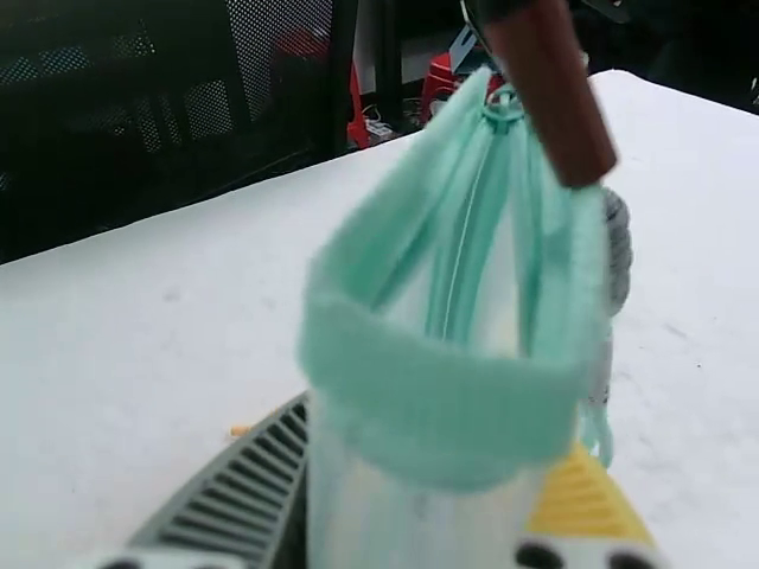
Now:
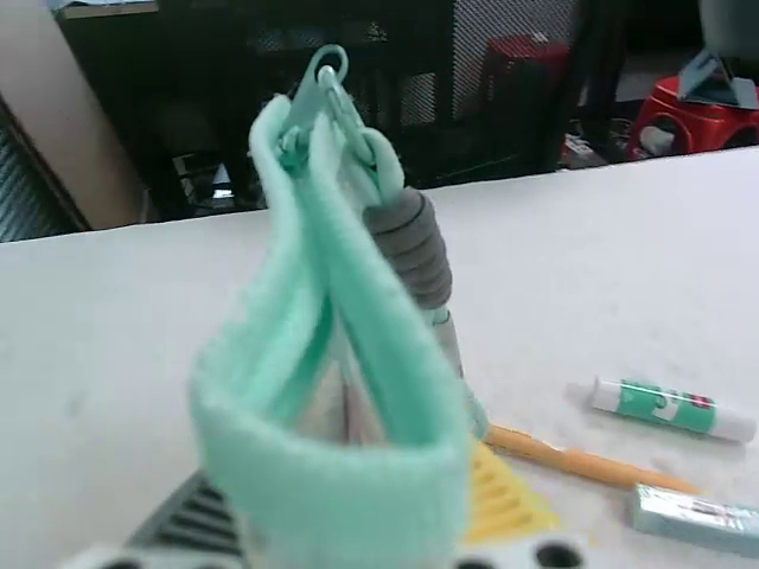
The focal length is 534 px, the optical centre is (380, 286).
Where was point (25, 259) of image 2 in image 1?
out of view
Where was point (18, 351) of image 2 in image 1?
out of view
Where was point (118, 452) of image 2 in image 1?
out of view
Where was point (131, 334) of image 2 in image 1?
out of view
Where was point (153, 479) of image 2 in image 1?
out of view
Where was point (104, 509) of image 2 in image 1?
out of view
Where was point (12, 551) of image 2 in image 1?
out of view
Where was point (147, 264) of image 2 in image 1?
out of view
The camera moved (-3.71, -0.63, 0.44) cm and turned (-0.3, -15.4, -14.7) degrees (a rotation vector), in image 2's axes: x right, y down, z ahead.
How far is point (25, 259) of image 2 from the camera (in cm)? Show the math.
In image 1: out of view, so can't triangulate
Estimated depth ≈ 53.7 cm
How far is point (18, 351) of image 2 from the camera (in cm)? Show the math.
In image 1: out of view, so can't triangulate
Estimated depth ≈ 44.1 cm
